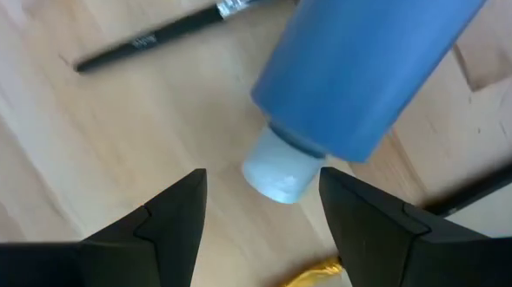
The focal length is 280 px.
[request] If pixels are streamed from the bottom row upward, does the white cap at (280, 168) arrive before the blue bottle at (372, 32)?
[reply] yes
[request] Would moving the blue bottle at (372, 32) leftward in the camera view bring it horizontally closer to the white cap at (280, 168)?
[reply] yes
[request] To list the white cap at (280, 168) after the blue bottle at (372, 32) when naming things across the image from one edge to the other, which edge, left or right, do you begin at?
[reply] right
